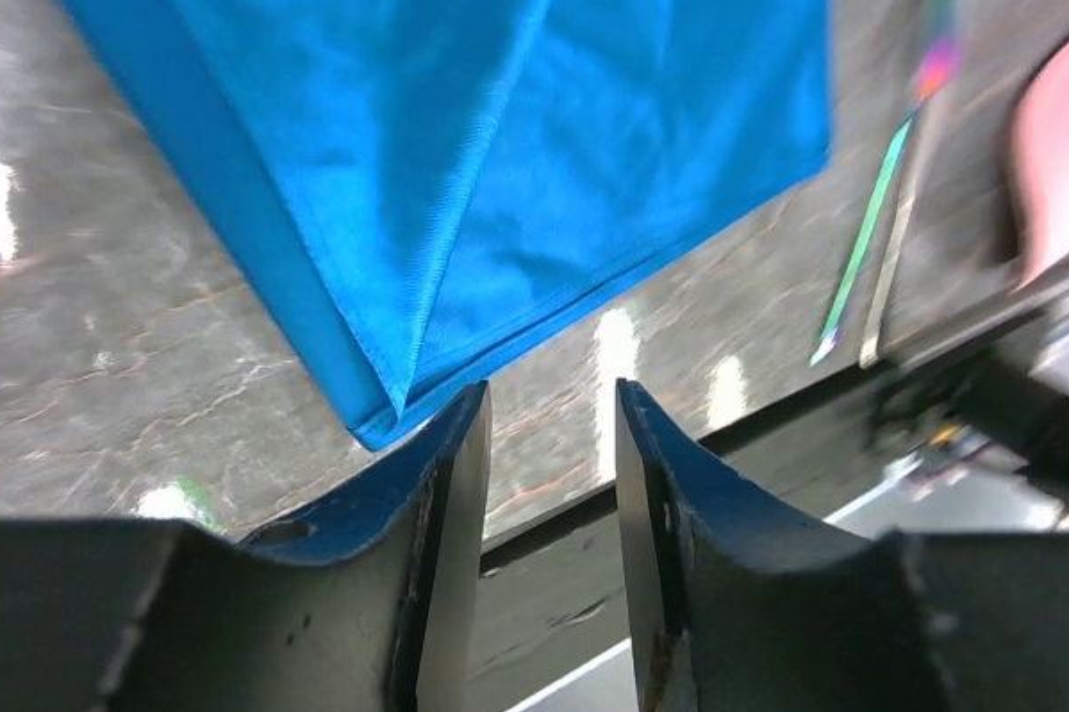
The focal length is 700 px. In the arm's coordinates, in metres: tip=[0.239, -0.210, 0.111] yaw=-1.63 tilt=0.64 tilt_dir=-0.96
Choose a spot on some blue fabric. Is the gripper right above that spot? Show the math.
Blue fabric: at (450, 107)
Where the gripper would land: (396, 239)
Gap right in the picture ≈ 0.023 m
Gap up in the picture ≈ 0.039 m
Picture right, in the arm's axes = (cos(yaw), sin(yaw)) = (cos(-1.63), sin(-1.63)) = (-0.059, -0.998)
Picture up, in the arm's axes = (-sin(yaw), cos(yaw)) = (0.998, -0.059)
Move = gap right × picture right + gap up × picture up = 0.023 × (-0.059, -0.998) + 0.039 × (0.998, -0.059) = (0.038, -0.025) m
Goal = tip + move = (0.239, -0.210) + (0.038, -0.025) = (0.277, -0.235) m
Distance to move = √(0.038² + (-0.025)²) = 0.045 m
Lined up (within 0.02 m)? 0.045 ≥ 0.02, so no
